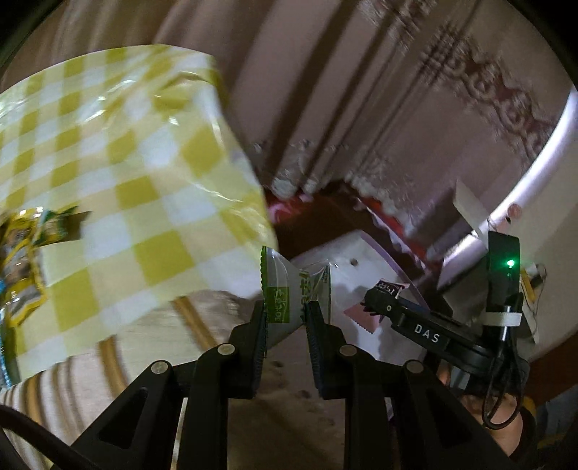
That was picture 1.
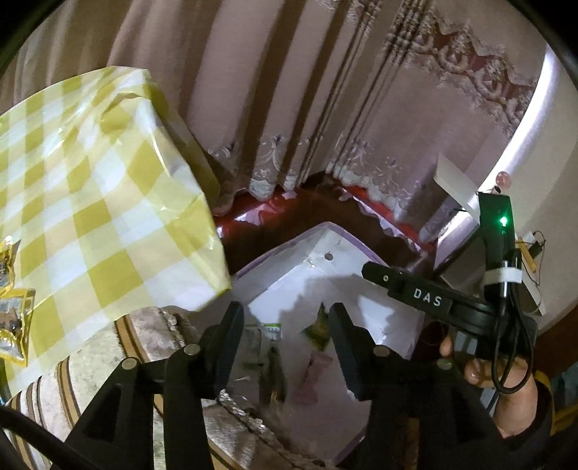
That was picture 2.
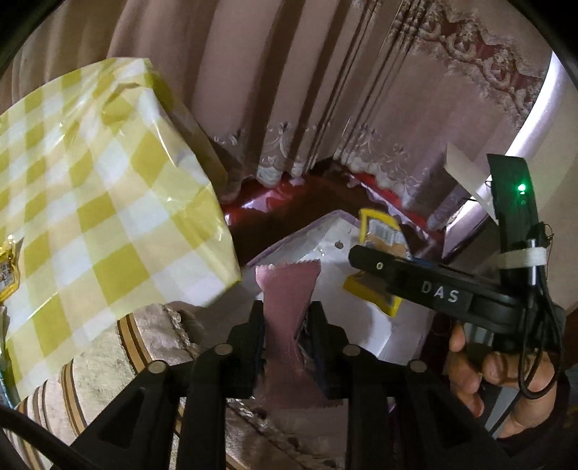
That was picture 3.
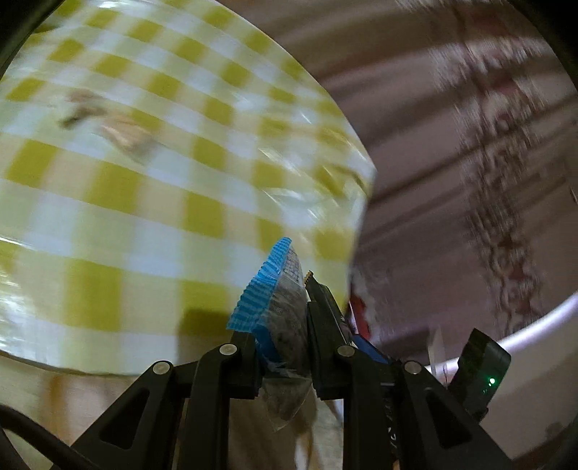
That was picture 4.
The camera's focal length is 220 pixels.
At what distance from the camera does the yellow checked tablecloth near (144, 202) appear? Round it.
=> 19 centimeters
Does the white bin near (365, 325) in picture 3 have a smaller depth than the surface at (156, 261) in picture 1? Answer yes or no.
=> no
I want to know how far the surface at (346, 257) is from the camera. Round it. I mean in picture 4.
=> 36 centimeters
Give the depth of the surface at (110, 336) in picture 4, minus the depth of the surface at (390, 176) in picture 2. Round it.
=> -120 centimeters
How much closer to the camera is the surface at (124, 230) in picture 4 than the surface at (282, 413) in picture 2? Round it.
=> 9 centimeters
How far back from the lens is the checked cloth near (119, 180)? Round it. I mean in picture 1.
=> 23 centimeters
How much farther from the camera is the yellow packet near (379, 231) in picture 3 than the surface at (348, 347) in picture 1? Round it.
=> 11 centimeters
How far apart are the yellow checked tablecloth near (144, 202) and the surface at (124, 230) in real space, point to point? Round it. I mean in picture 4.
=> 4 centimeters
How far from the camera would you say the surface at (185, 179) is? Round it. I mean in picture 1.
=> 27 centimeters
